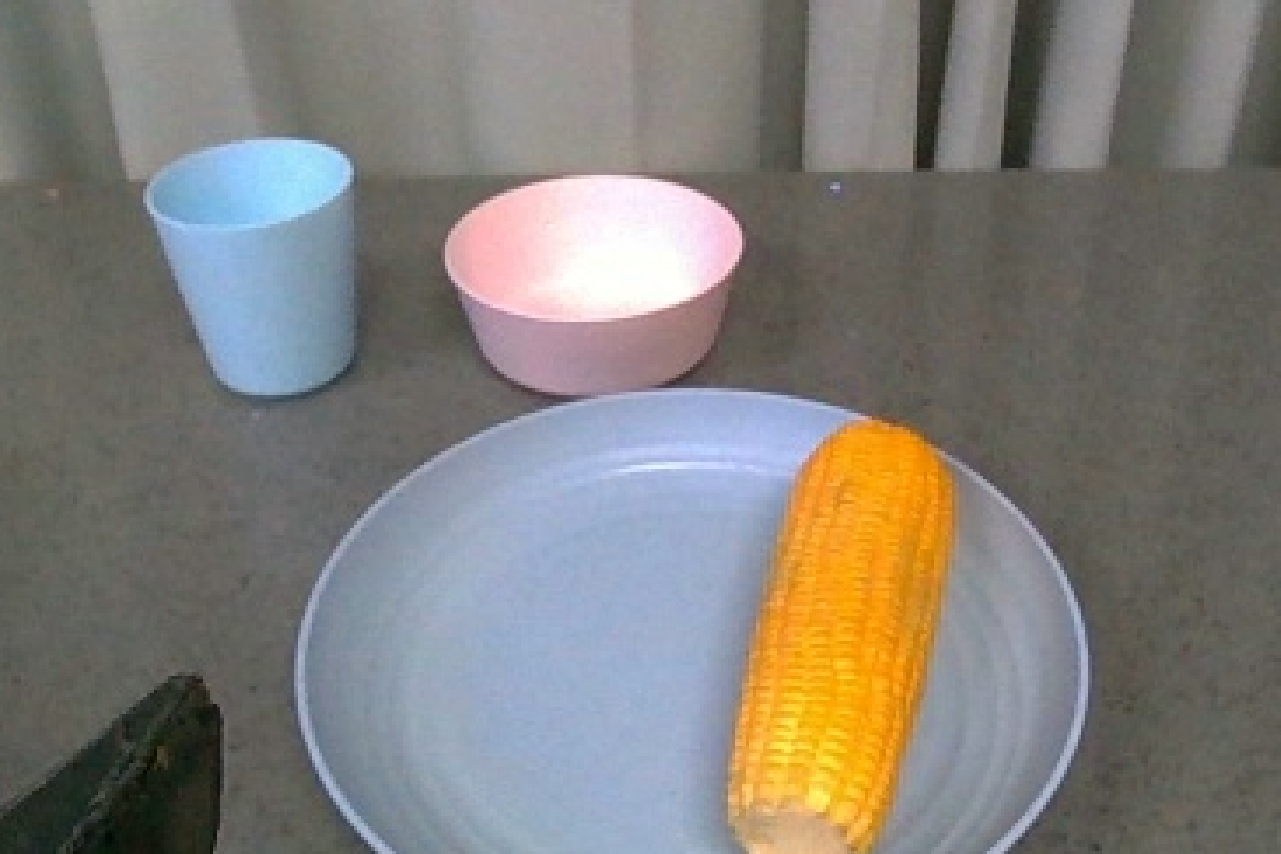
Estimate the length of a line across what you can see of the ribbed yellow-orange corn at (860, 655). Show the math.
Physical size: about 4.6 cm
Edges: (757, 633), (925, 670)
Size in the image = sqrt((925 - 757)^2 + (670 - 633)^2) = 172 px
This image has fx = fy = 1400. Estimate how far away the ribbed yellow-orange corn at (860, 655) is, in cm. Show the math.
Depth = focal length * physical size / size in the image = 1400 * 4.6 / 172 = 37.4 cm
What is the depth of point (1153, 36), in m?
0.70
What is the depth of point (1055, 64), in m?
0.70
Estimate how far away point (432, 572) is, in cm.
44.4
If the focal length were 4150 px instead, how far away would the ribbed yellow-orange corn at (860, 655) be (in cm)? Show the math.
Depth = focal length * physical size / size in the image = 4150 * 4.6 / 172 = 111.0 cm
